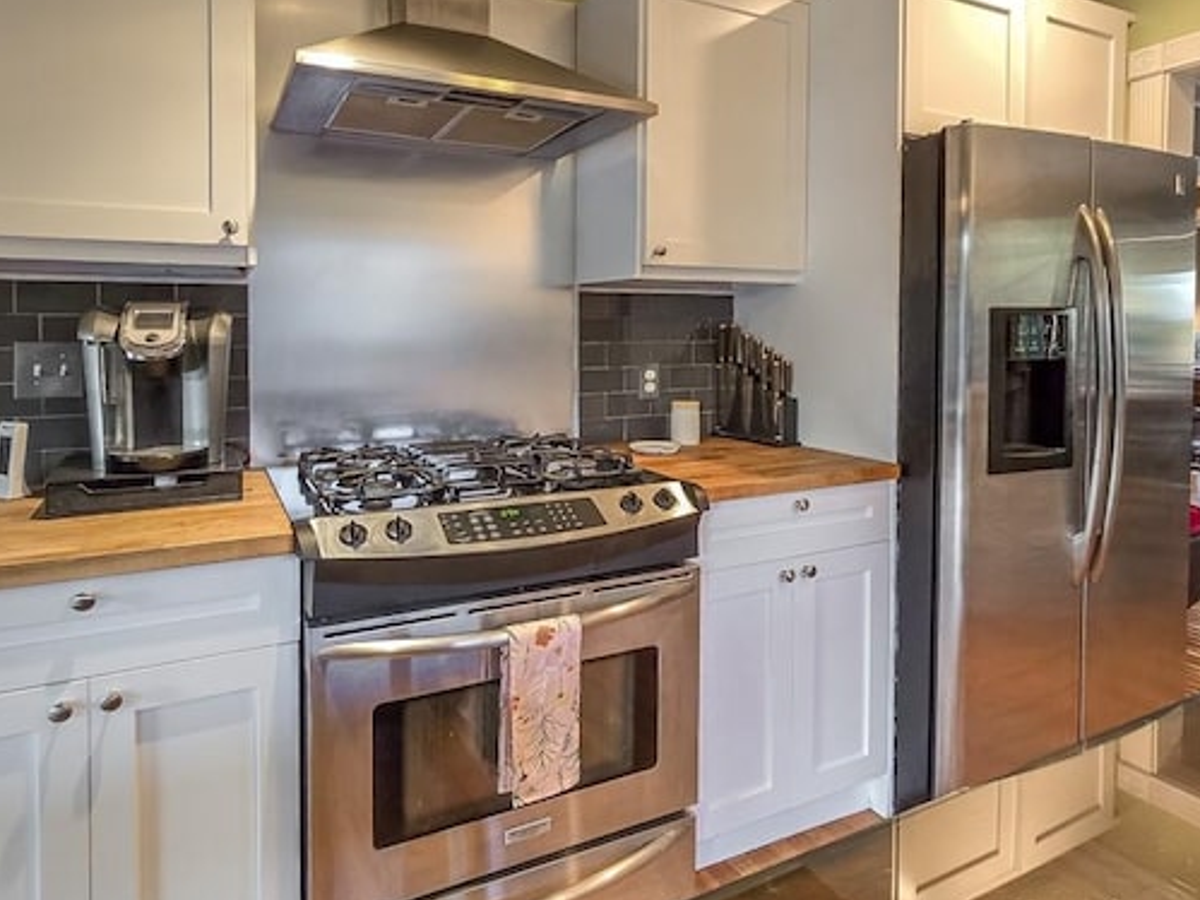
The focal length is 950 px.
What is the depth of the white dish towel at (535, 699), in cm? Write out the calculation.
Edge pixels: (543, 619), (539, 802)
Actual size ~ 36.4 cm
Size in the image = sqrt((543 - 539)**2 + (802 - 619)**2) = 183 px
Distance = focal length * actual size / size in the image = 950 * 36.4 / 183 = 189.0 cm
